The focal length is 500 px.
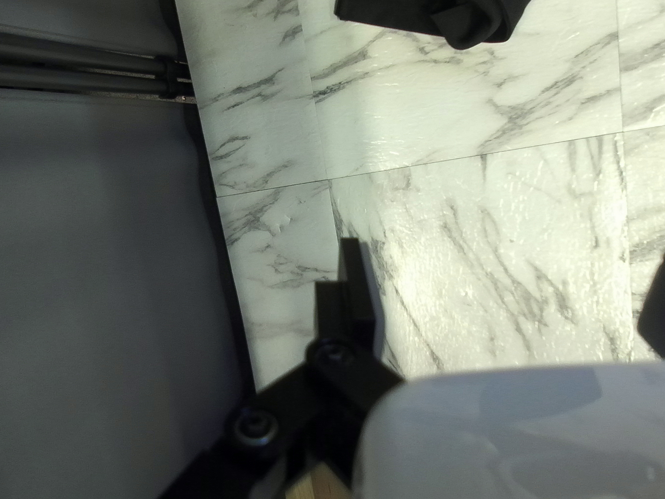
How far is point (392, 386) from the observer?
8.3 cm

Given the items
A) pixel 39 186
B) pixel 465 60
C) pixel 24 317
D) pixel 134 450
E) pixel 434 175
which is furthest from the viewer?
pixel 434 175

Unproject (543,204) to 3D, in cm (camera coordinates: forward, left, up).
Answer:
(54.9, -22.3, 4.7)

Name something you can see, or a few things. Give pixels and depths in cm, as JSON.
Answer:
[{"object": "curtain", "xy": [36, 277], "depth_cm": 41.9}]

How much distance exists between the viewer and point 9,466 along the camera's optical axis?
378mm

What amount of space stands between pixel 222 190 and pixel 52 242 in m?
0.248

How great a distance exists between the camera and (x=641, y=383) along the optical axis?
0.077m

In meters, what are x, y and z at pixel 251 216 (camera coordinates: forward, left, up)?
(0.646, 0.105, 0.043)

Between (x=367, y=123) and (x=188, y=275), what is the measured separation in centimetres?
28.6

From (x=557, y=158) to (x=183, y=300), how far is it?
0.448 meters

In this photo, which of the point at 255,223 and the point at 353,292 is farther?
the point at 255,223

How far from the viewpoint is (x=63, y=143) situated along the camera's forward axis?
0.461 meters

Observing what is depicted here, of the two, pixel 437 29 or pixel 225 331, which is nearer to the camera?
pixel 437 29

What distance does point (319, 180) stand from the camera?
0.611 meters

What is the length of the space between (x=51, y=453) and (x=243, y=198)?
35.9 cm

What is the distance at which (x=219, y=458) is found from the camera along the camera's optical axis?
0.287 ft

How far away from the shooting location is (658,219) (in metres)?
0.522

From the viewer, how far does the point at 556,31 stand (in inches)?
20.07
